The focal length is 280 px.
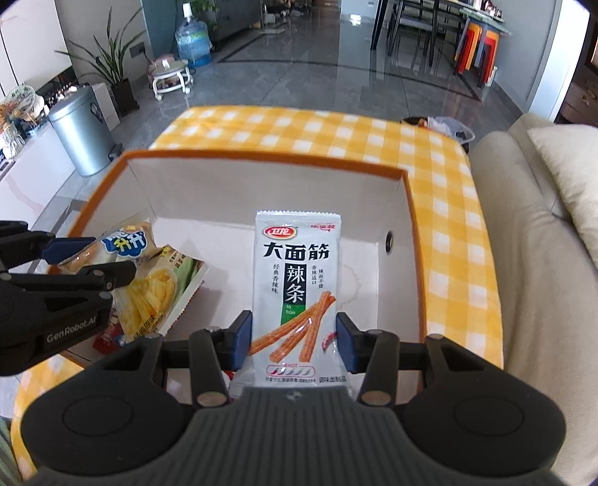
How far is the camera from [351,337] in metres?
0.105

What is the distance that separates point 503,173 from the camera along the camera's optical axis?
490 millimetres

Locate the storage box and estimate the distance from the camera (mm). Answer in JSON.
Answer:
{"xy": [269, 168], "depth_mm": 249}

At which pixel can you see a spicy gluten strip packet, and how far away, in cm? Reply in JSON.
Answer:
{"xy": [295, 284], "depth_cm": 14.2}

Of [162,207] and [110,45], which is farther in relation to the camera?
[110,45]

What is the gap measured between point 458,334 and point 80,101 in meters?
1.417

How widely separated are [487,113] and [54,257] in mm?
2235

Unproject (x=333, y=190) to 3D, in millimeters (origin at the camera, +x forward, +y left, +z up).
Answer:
(259, -37, 58)

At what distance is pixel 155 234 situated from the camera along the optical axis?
329 millimetres

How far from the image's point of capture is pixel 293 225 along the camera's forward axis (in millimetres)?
149

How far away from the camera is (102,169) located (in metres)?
1.075

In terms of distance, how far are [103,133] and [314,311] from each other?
137.4 centimetres

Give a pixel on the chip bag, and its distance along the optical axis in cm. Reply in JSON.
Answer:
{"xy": [157, 295], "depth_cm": 20.2}

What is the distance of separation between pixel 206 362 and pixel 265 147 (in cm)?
40.5

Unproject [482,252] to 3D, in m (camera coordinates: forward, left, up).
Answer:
(0.311, -0.248, 0.000)

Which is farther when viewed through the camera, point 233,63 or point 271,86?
point 233,63

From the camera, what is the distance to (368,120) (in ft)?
1.547

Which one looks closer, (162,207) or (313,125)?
(162,207)

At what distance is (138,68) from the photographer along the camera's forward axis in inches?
60.93

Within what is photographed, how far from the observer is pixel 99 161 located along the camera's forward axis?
1045 millimetres
